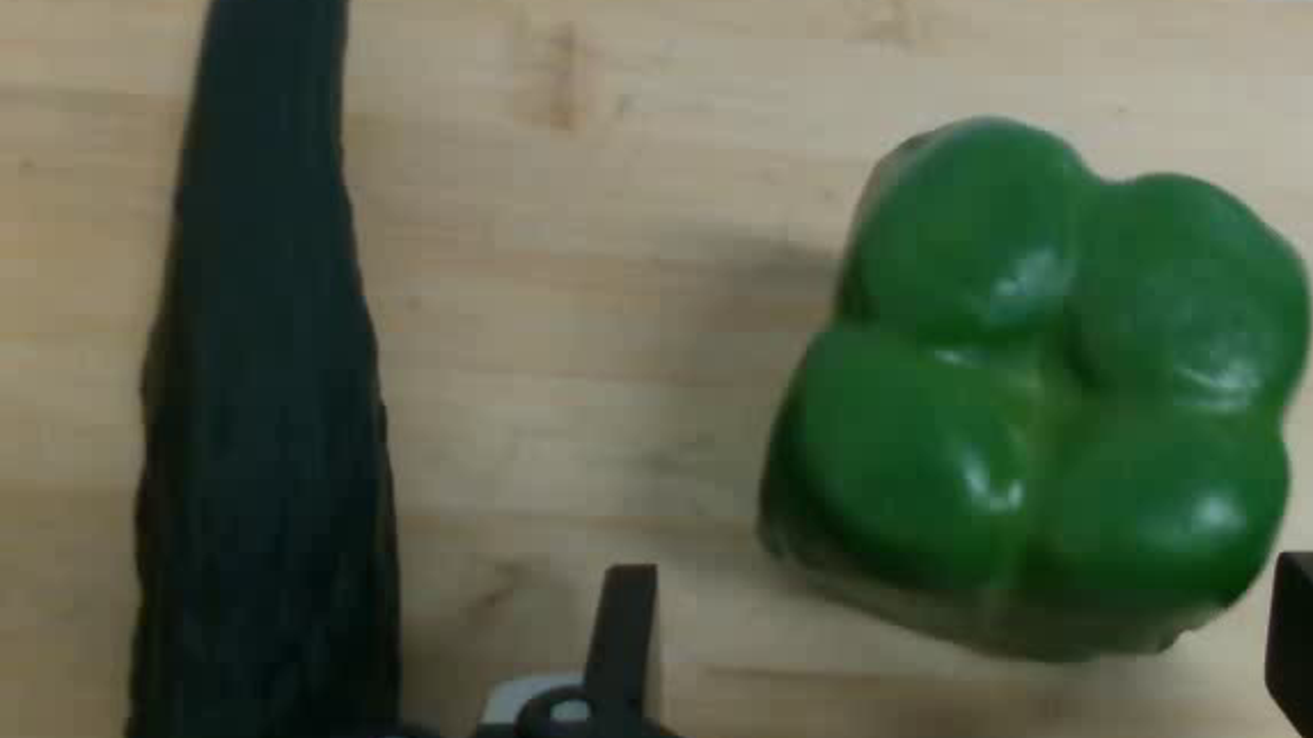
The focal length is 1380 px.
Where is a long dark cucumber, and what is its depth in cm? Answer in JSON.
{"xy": [255, 514], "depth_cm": 19.7}
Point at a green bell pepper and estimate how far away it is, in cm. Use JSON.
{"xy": [1046, 395], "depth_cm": 16.9}
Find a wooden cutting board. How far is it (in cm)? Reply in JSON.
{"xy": [596, 351], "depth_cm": 24.3}
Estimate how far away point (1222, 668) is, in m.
0.233
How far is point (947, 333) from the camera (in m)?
0.167
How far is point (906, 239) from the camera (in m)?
0.169
